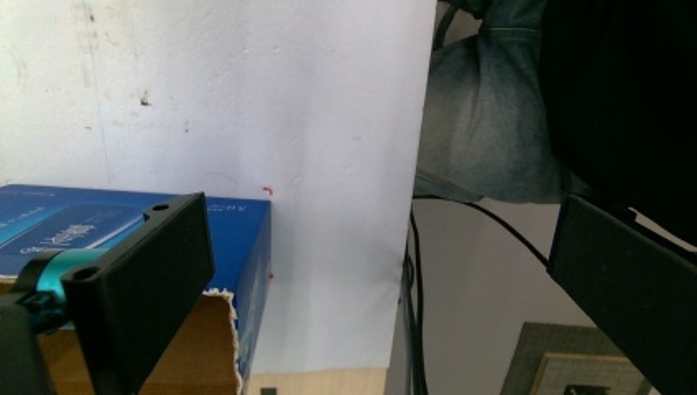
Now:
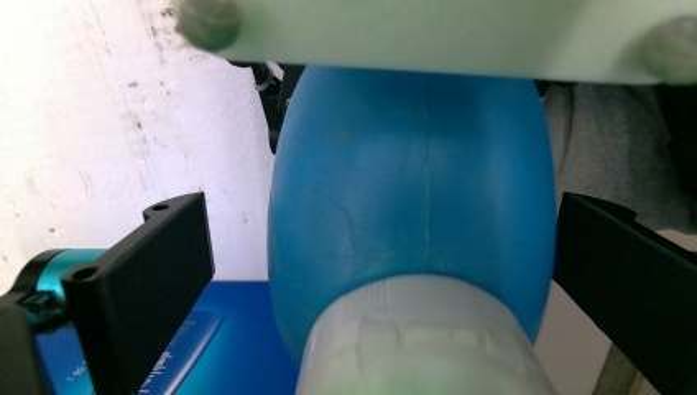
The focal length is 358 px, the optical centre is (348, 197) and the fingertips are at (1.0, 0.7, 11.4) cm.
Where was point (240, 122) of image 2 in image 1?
[195, 31]
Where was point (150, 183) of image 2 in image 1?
[93, 80]
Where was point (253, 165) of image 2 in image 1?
[202, 74]
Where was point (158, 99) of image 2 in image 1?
out of view
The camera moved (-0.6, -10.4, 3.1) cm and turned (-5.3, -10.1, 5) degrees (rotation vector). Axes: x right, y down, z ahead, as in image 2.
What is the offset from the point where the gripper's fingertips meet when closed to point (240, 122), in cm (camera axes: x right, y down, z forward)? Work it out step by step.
Same point in image 1: (195, 31)
Lens distortion: small
With the camera's turn undone = (195, 31) rotated by (5.3, 10.1, -5) degrees = (245, 12)
Shift in y = 12 − 122 = -110 px
Pixels from centre = 12 − 197 = -185 px
Depth = (focal length × move down − pixels from centre × move ahead) ÷ shift = (358 × (-10.4) − (-185) × 3.1) ÷ (-110) = (-3723.2 − (-573.5)) ÷ (-110) = -3149.7 ÷ (-110) = 28.6 cm
Right of the camera = (x − centre x) × depth ÷ focal length = (240 − 348) × 28.6 ÷ 358 = -8.6 cm
Down from the camera = (y − centre y) × depth ÷ focal length = (122 − 197) × 28.6 ÷ 358 = -6.0 cm
From the fingertips = (right, down, depth) − fingertips = (-8.6, -6.0, 28.6) − (1.0, 0.7, 11.4) = (-9.6, -6.7, 17.2) cm
If I closed now, would that point be between the fingertips? no
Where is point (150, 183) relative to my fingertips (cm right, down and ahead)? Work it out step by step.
Same point in image 1: (93, 80)
Lens distortion: small
With the camera's turn undone = (93, 80) rotated by (5.3, 10.1, -5) degrees = (163, 75)
Shift in y = 75 − 183 = -108 px
Pixels from centre = 75 − 197 = -122 px
Depth = (focal length × move down − pixels from centre × move ahead) ÷ shift = (358 × (-10.4) − (-122) × 3.1) ÷ (-108) = (-3723.2 − (-378.2)) ÷ (-108) = -3345 ÷ (-108) = 31.0 cm
Right of the camera = (x − centre x) × depth ÷ focal length = (150 − 348) × 31.0 ÷ 358 = -17.1 cm
Down from the camera = (y − centre y) × depth ÷ focal length = (183 − 197) × 31.0 ÷ 358 = -1.2 cm
From the fingertips = (right, down, depth) − fingertips = (-17.1, -1.2, 31.0) − (1.0, 0.7, 11.4) = (-18.1, -1.9, 19.6) cm
If I closed now, would that point be between the fingertips? no
